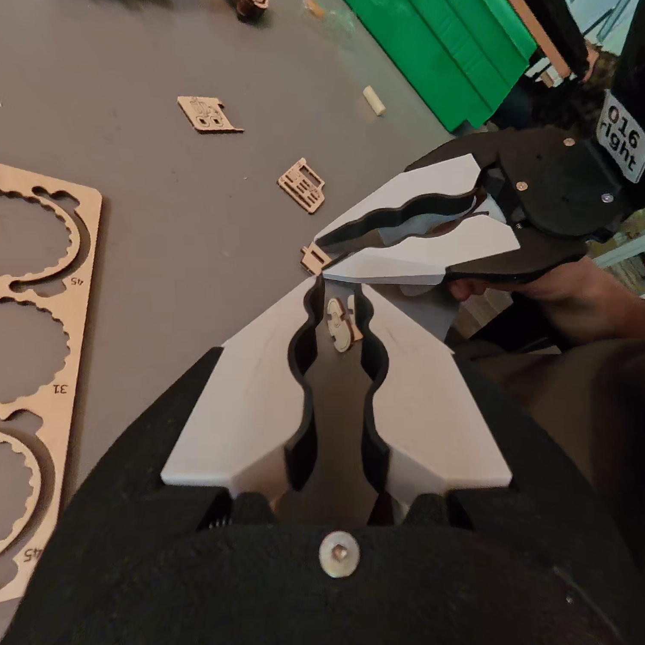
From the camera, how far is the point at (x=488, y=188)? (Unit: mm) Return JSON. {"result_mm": 192}
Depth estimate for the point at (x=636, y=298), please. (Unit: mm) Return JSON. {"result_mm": 244}
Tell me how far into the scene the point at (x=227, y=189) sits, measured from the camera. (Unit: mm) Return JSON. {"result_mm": 189}
